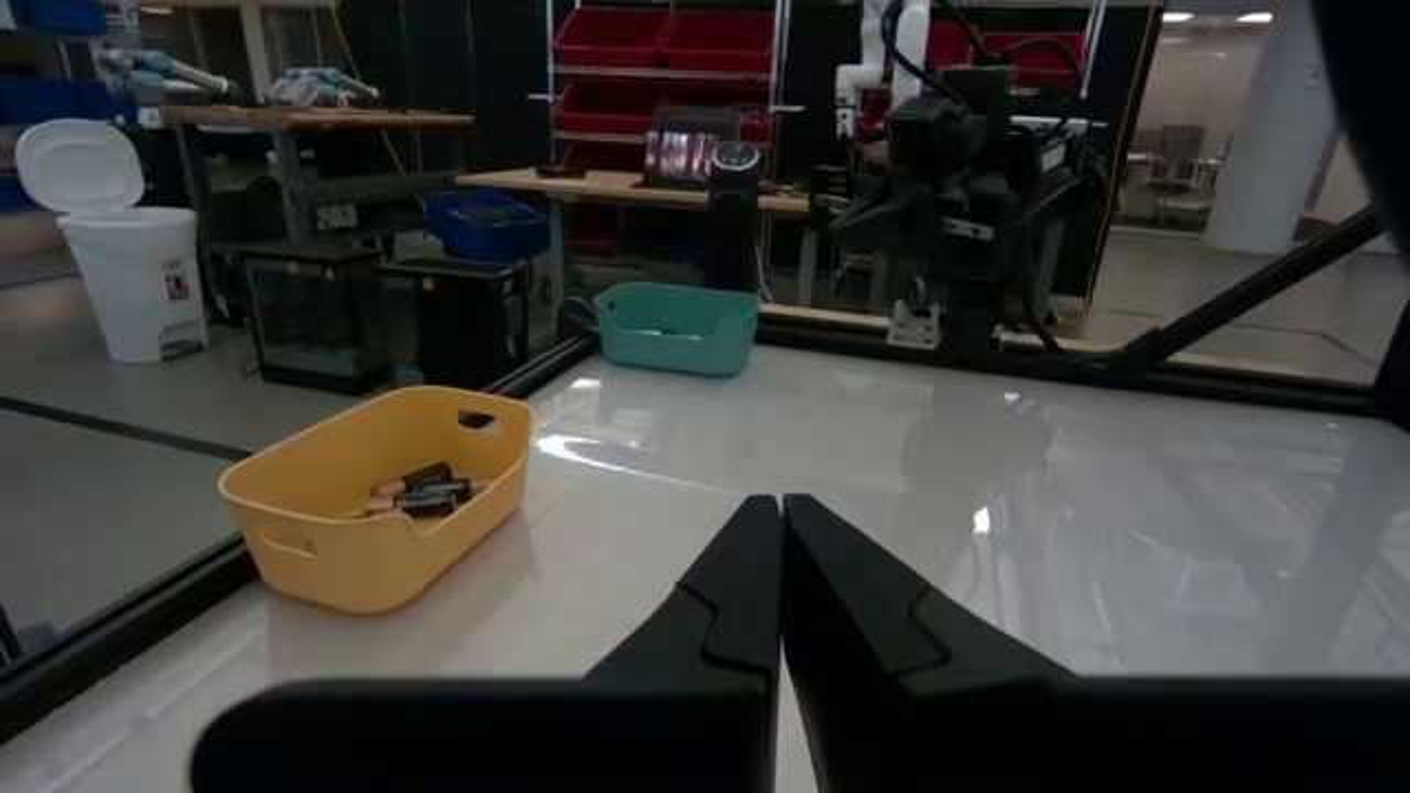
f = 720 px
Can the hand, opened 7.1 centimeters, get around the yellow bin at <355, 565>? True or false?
False

